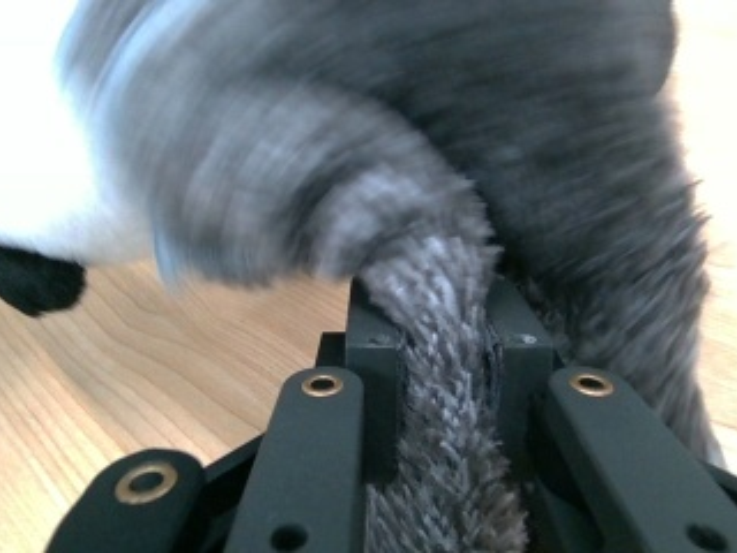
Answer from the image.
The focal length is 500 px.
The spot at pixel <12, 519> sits 7.8 in from the camera.
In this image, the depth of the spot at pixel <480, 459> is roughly 3.0 in.
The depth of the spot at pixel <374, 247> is 3.3 in.
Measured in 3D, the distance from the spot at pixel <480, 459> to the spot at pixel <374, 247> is 1.5 in.
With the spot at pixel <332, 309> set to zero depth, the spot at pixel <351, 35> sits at -5.6 in.
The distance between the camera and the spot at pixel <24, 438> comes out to 8.6 in.
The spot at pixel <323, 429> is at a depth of 2.5 in.
